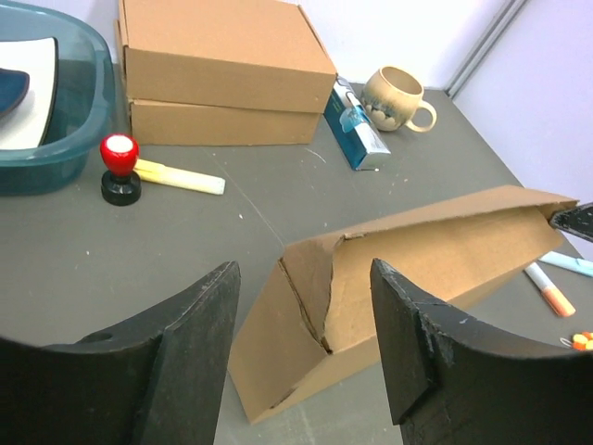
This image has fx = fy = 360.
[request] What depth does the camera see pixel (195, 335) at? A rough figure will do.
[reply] 9 cm.
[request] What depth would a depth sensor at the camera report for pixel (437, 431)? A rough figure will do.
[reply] 8 cm.
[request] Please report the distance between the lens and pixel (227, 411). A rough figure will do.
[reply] 32 cm.
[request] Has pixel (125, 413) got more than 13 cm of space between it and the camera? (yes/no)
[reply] No.
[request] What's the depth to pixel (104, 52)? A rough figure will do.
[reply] 41 cm.
